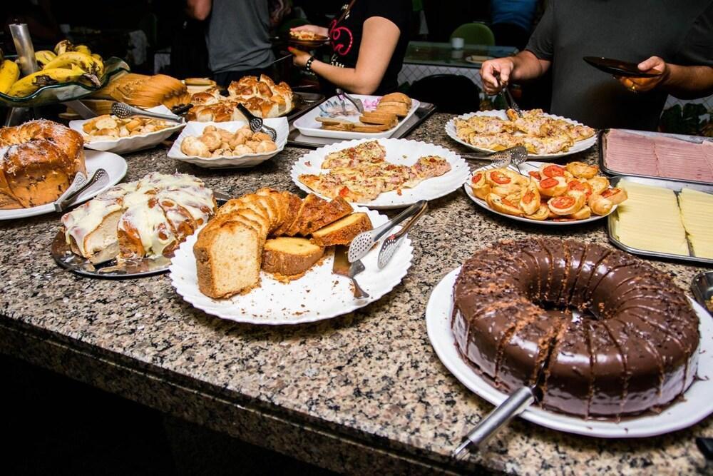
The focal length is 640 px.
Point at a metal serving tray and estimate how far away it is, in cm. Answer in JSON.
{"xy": [327, 141], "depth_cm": 141.3}
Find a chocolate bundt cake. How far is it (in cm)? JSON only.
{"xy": [580, 347], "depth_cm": 64.6}
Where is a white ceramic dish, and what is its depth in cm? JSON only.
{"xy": [295, 292], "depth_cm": 85.2}
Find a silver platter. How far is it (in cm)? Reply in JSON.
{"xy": [108, 266], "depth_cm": 92.3}
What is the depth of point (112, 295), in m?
0.884
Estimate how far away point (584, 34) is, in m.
1.653
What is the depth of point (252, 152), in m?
1.229
